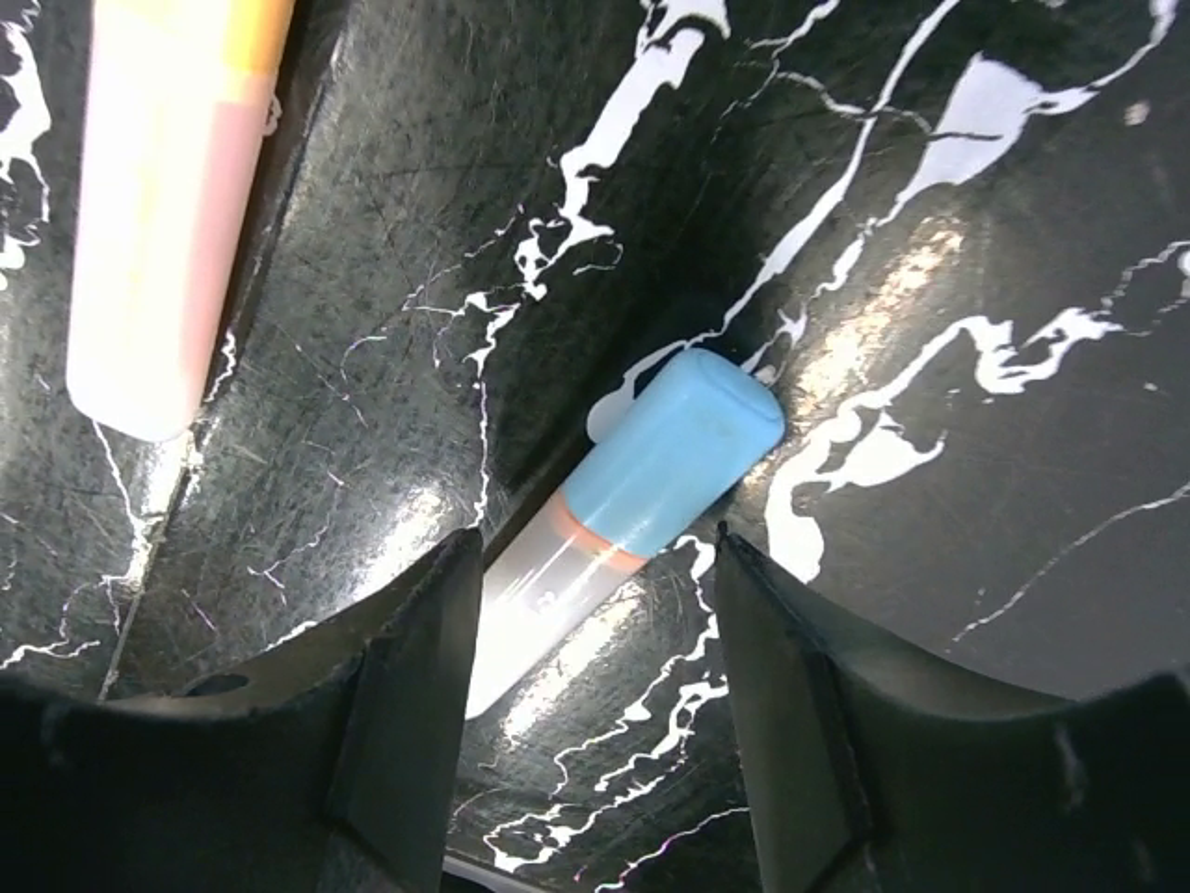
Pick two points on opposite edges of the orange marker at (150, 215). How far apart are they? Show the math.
Real size ≈ 2.5 cm
Endpoints: (79, 210), (242, 222)
Apparent size = √((242 - 79)² + (222 - 210)²) = 163 px
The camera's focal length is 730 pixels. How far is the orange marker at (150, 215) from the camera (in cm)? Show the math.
Depth = focal length × real size / apparent size = 730 × 2.5 / 163 = 11.2 cm
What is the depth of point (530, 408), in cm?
14.5
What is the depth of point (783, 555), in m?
0.162
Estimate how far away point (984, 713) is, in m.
0.061
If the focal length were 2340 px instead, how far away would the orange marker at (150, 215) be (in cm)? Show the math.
Depth = focal length × real size / apparent size = 2340 × 2.5 / 163 = 35.9 cm
